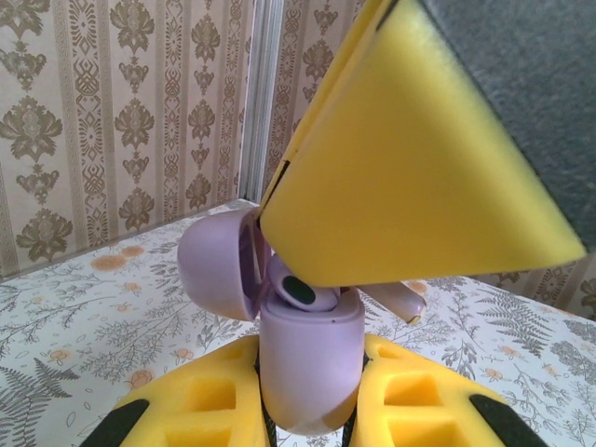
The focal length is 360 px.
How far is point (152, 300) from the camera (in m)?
0.417
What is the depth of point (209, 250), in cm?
6.7
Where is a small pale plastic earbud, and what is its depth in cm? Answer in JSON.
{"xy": [309, 298], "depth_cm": 6.3}
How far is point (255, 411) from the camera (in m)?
0.061
